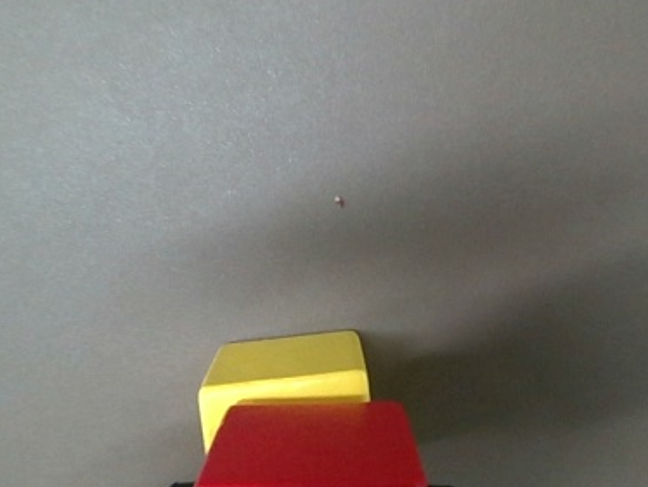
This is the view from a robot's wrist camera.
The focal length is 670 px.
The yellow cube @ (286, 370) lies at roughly 201 millimeters from the camera.
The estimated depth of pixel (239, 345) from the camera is 233 millimeters.
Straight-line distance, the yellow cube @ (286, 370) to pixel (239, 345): 37 millimeters.
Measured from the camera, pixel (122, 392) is 246 millimeters away.
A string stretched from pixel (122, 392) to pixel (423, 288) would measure 116 millimeters.
